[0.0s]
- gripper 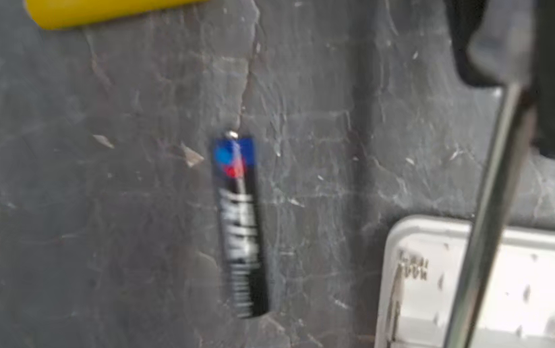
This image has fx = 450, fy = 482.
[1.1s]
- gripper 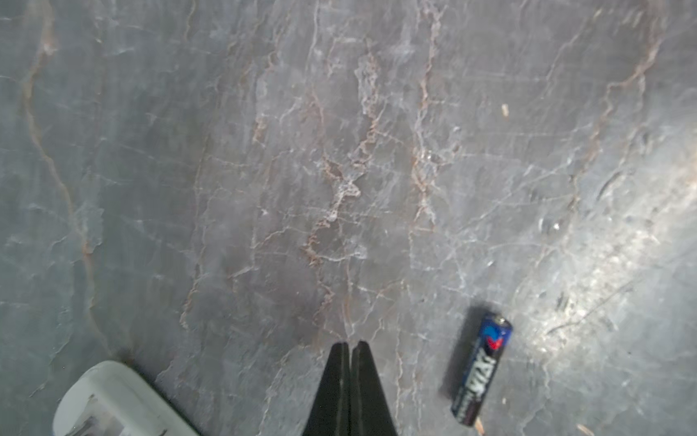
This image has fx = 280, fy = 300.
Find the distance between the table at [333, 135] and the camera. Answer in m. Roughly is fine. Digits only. 0.11
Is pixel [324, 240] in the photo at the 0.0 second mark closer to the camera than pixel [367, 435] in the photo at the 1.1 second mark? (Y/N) N.
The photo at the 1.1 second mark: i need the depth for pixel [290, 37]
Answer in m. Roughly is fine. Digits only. 0.11
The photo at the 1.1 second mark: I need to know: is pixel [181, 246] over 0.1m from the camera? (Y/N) Y.
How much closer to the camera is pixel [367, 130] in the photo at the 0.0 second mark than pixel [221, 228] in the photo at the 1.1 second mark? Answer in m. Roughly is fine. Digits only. 0.02
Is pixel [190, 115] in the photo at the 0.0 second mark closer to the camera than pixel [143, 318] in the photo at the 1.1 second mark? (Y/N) Y.
